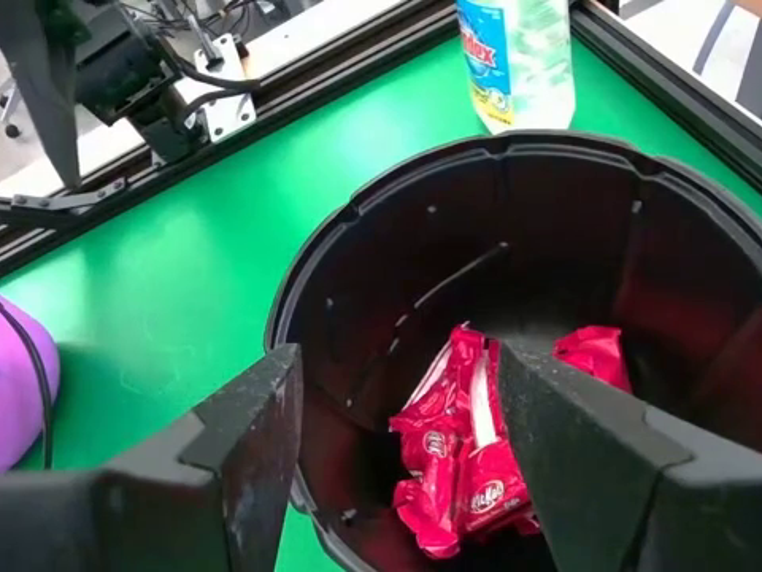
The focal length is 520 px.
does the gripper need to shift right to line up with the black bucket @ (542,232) yes
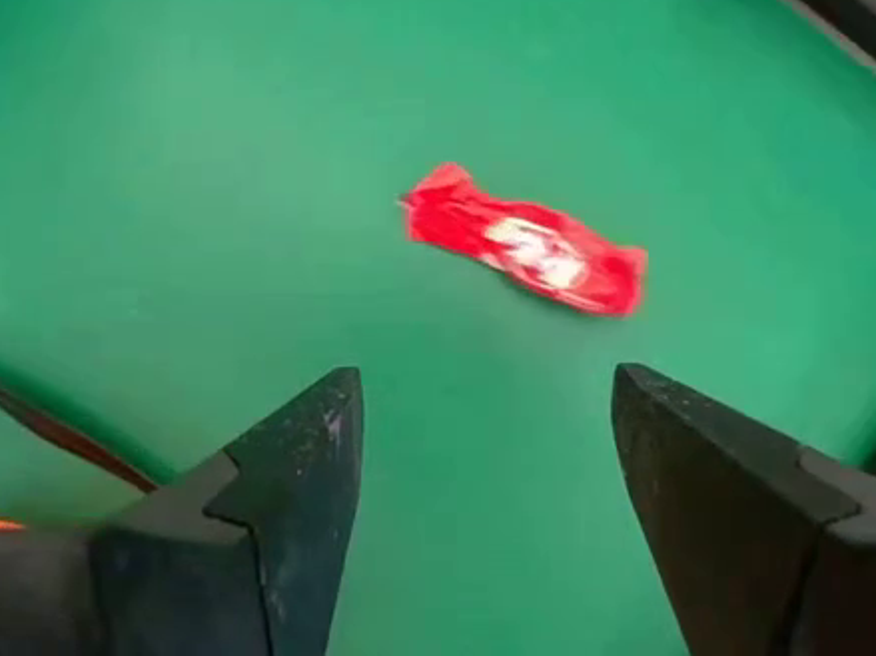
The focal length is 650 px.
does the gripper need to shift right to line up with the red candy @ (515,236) yes
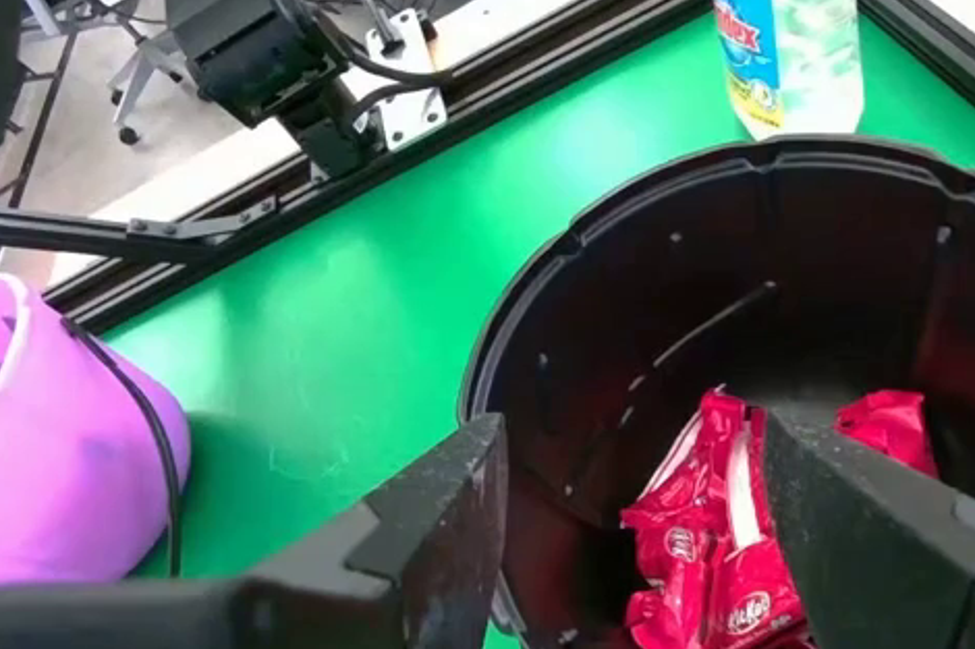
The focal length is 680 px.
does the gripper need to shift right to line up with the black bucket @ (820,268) yes
